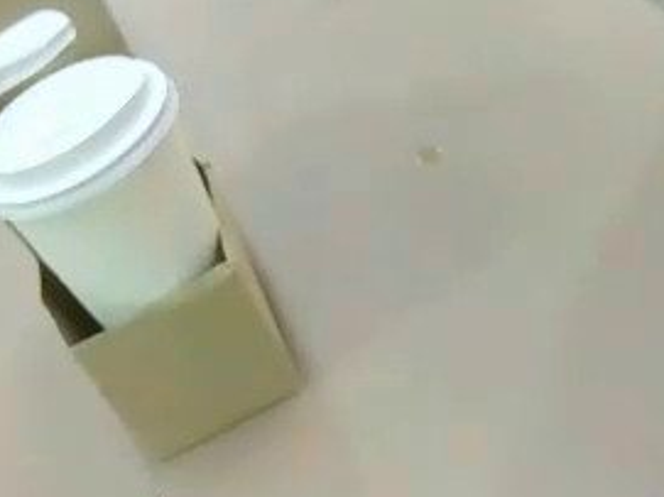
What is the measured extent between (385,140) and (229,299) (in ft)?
0.68

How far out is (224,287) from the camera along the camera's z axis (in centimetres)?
38.3

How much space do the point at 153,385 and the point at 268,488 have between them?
2.79 inches

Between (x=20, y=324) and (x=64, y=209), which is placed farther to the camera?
(x=20, y=324)

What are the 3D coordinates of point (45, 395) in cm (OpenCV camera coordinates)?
(-16.5, 8.3, 49.0)

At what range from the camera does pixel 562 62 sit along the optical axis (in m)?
0.56

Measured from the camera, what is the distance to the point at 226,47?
2.320ft

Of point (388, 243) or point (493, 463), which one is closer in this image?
point (493, 463)

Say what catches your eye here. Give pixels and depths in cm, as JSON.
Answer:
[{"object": "carrier", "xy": [184, 373], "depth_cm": 40.3}]

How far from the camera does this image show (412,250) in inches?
18.99

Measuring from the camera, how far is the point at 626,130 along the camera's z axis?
1.634 ft

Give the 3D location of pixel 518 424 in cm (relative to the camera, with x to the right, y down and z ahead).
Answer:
(8.2, 7.8, 38.5)

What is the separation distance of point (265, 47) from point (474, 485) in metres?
0.42

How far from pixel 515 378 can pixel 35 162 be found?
0.757 ft

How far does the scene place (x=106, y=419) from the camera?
18.21 inches

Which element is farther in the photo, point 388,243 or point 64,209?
point 388,243

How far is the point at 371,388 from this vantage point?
426 mm

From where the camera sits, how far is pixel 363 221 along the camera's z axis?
0.51m
